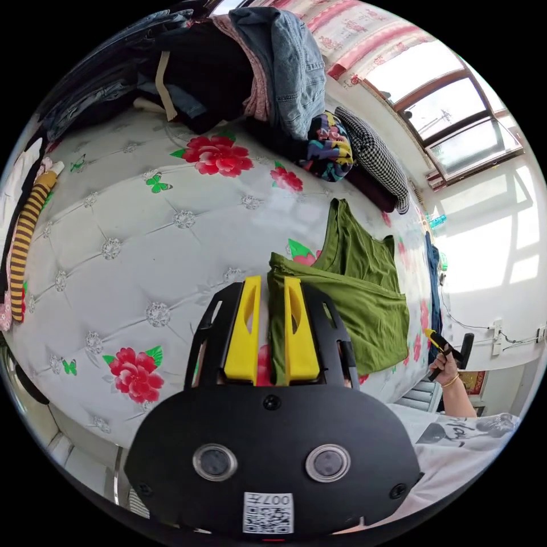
<question>I'd like the distance from the camera to point (x=371, y=390).</question>
<answer>It's 39.6 cm away.</answer>
<question>what is distance of point (x=301, y=139) to the camera</question>
<answer>Around 37.2 cm.</answer>
<question>What's nearer the camera in this picture, point (x=395, y=379) or point (x=245, y=143)?</question>
<answer>Point (x=245, y=143), by the look of it.</answer>
<question>Okay, how far behind point (x=178, y=351) does point (x=350, y=319) sit?</question>
<answer>Approximately 16.5 cm.</answer>
